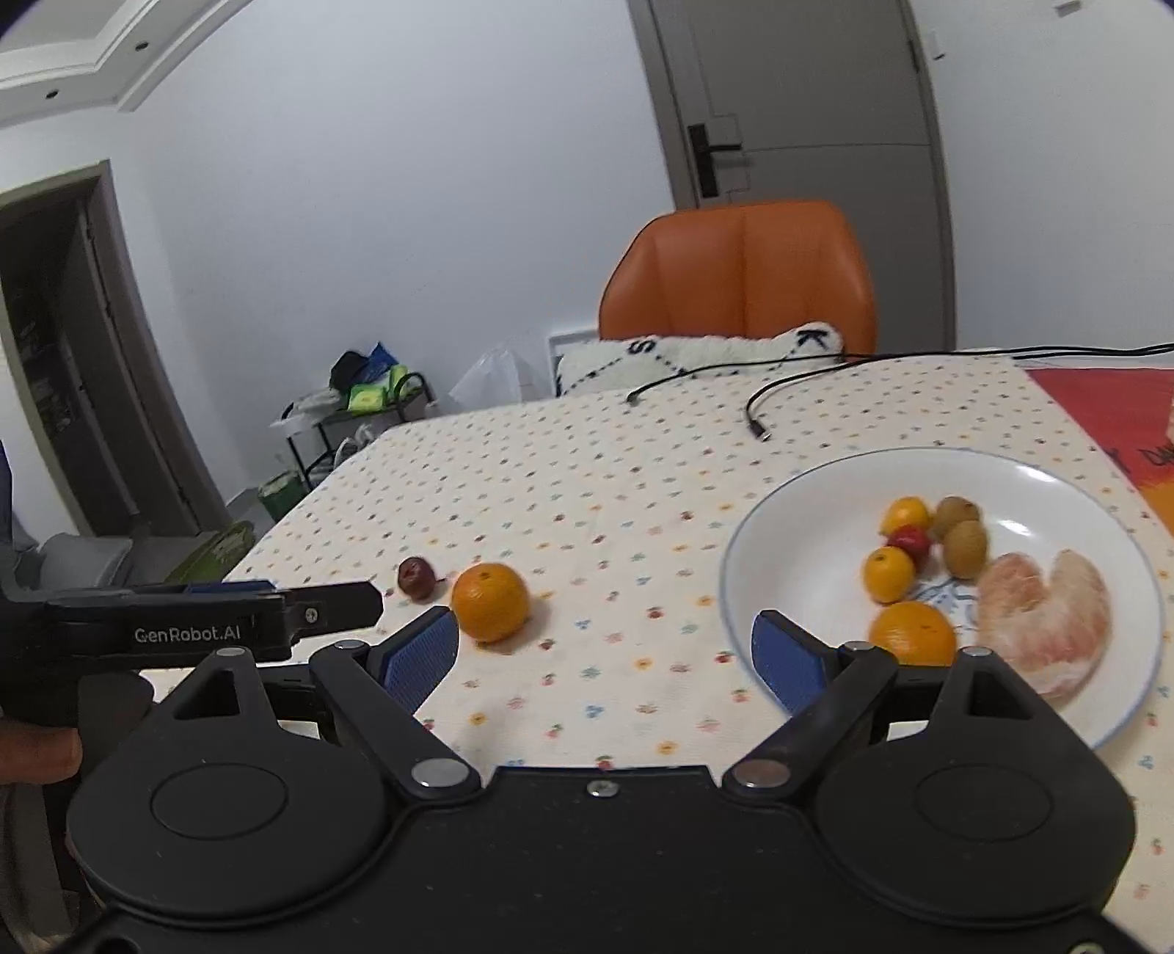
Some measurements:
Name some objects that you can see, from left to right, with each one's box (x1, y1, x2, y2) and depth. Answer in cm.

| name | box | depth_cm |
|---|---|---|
| white plastic bag | [270, 388, 346, 439] | 188.0 |
| white plastic bag | [449, 344, 522, 411] | 166.5 |
| orange fruit | [451, 564, 529, 644] | 26.2 |
| white patterned cushion | [556, 322, 842, 395] | 88.5 |
| orange leather chair | [599, 201, 876, 353] | 82.2 |
| gray door | [644, 0, 952, 352] | 128.4 |
| white plate | [721, 448, 1164, 747] | 25.8 |
| orange fruit | [861, 546, 916, 604] | 22.0 |
| orange fruit | [869, 601, 957, 666] | 17.0 |
| orange fruit | [879, 497, 933, 538] | 25.1 |
| red cherry tomato | [886, 525, 933, 569] | 23.2 |
| brown longan fruit | [931, 496, 981, 542] | 23.5 |
| brown longan fruit | [942, 520, 989, 580] | 21.5 |

